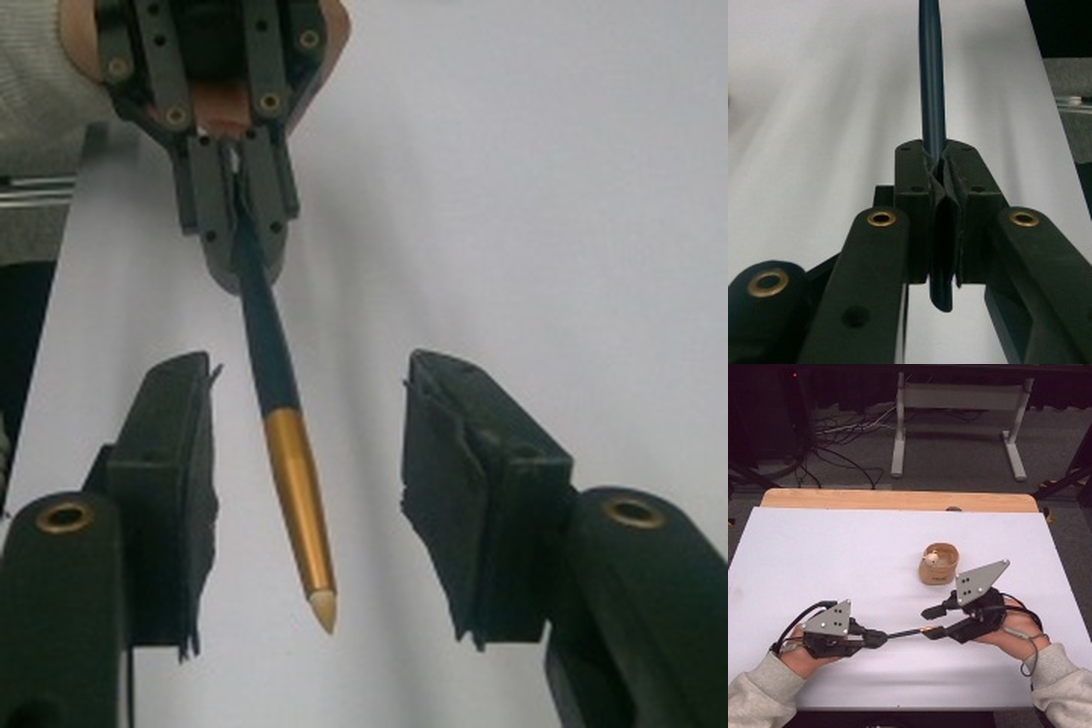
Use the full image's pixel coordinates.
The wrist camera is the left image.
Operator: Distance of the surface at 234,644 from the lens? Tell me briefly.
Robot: 20.1 centimeters from the camera.
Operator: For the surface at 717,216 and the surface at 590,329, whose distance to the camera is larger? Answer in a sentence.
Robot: I think the surface at 717,216.
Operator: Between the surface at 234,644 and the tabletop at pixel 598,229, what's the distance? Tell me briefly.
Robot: Around 24.3 centimeters, point to point.
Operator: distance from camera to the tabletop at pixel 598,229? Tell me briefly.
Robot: Around 32.5 centimeters.
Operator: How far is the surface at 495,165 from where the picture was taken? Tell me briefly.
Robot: Close to 34.8 centimeters.
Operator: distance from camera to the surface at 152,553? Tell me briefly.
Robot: About 7.1 centimeters from the camera.
